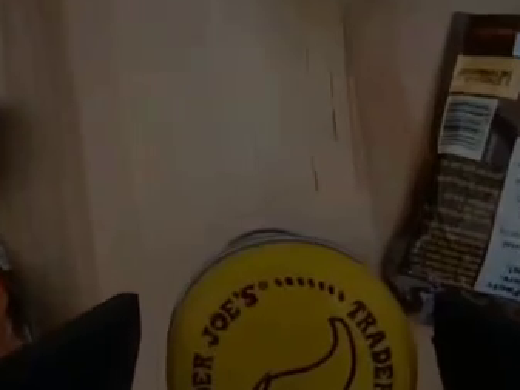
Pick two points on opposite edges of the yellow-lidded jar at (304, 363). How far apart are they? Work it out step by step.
Actual size ~ 4.7 cm
Edges: (167, 363), (415, 363)
Size in the image = 415 - 167 = 248 px
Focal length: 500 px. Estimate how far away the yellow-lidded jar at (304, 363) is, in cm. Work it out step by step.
Depth = focal length * actual size / size in the image = 500 * 4.7 / 248 = 9.5 cm
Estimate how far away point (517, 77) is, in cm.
18.4
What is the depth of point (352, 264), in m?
0.095
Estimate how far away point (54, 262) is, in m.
0.203
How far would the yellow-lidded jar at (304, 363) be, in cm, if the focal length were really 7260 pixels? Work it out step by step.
Depth = focal length * actual size / size in the image = 7260 * 4.7 / 248 = 137.6 cm
